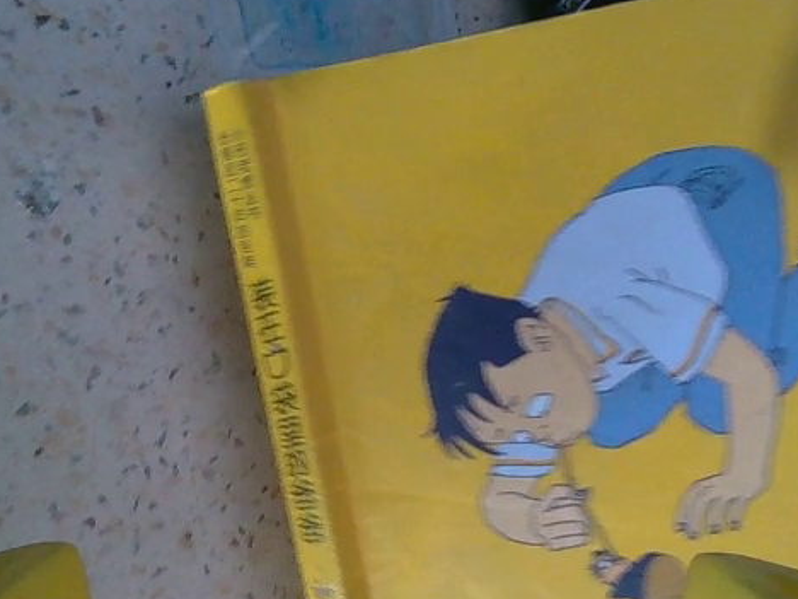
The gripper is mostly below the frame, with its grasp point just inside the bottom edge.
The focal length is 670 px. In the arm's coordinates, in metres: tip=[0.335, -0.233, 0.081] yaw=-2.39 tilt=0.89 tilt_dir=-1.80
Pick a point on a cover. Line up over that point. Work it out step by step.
Cover: pixel (575, 270)
Where the gripper would land: (152, 496)
Gap right in the image: about 0.059 m
Gap up in the image: about 0.048 m
Image right, in the arm's axes = (cos(yaw), sin(yaw)) = (cos(-2.39), sin(-2.39)) = (-0.731, -0.683)
Image up, in the arm's axes = (-sin(yaw), cos(yaw)) = (0.683, -0.731)
Move = gap right * image right + gap up * image up = 0.059 * (-0.731, -0.683) + 0.048 * (0.683, -0.731) = (-0.010, -0.075) m
Target = tip + move = (0.335, -0.233) + (-0.010, -0.075) = (0.325, -0.308) m
Distance to move = sqrt((-0.010)^2 + (-0.075)^2) = 0.076 m
Already lined up (within 0.02 m)? 0.076 >= 0.02, so no
